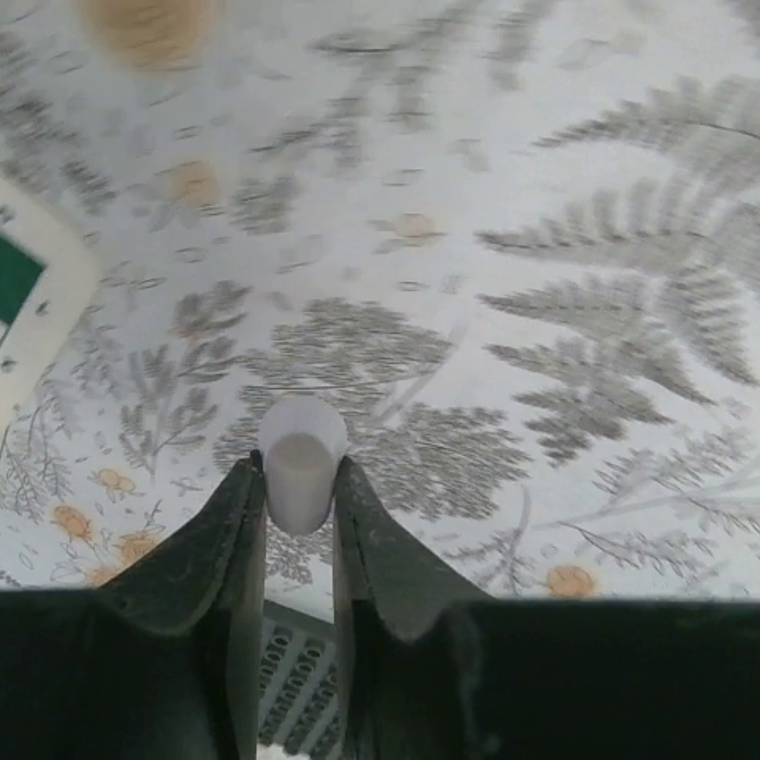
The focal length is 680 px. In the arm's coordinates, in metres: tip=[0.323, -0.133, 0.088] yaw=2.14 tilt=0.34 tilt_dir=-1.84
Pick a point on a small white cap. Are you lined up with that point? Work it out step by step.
Small white cap: pixel (304, 436)
Where the gripper would land: (360, 303)
Gap right in the picture ~ 0.002 m
Gap up in the picture ~ 0.015 m, ignoring height (the point only appears below the landing spot because of the viewpoint)
Picture right, in the arm's axes = (cos(yaw), sin(yaw)) = (cos(2.14), sin(2.14)) = (-0.539, 0.842)
Picture up, in the arm's axes = (-sin(yaw), cos(yaw)) = (-0.842, -0.539)
Move = gap right * picture right + gap up * picture up = 0.002 * (-0.539, 0.842) + 0.015 * (-0.842, -0.539) = (-0.014, -0.006) m
New position = tip + move = (0.323, -0.133) + (-0.014, -0.006) = (0.309, -0.139) m
Distance to move = sqrt((-0.014)**2 + (-0.006)**2) = 0.015 m
Lined up (within 0.02 m)? 0.015 < 0.02, so yes
